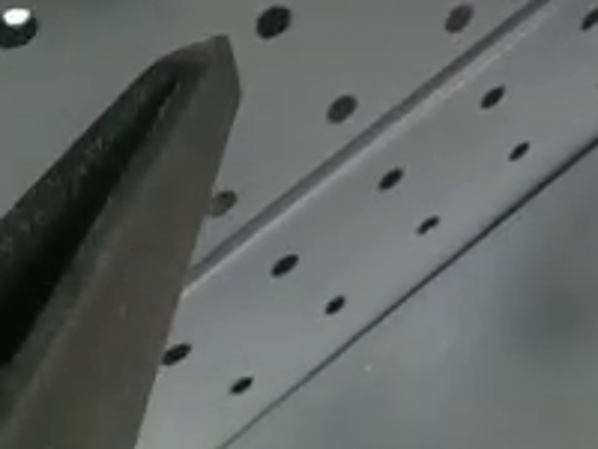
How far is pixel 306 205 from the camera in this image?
17.1 cm

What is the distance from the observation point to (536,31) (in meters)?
0.170

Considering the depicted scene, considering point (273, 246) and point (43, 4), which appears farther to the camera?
point (273, 246)

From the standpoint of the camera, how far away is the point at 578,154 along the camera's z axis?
8.23 inches

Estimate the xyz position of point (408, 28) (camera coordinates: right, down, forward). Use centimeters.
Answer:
(1.7, -3.0, 15.2)

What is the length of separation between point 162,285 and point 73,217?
0.043 ft

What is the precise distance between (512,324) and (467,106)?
54 millimetres

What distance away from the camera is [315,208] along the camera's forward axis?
17.2 centimetres

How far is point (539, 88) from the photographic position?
183 mm

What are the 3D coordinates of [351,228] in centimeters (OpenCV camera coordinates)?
(1.0, 0.1, 18.2)

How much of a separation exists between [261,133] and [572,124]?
0.250 ft

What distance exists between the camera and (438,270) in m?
0.208

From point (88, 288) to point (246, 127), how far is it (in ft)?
0.198

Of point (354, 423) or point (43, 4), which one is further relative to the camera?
point (354, 423)

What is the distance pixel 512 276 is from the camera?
0.208m

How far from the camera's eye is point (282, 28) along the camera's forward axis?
0.459 ft

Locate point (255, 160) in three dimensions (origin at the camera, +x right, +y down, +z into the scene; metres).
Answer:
(-0.006, -0.010, 0.157)

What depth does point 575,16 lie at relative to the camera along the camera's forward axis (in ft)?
0.567
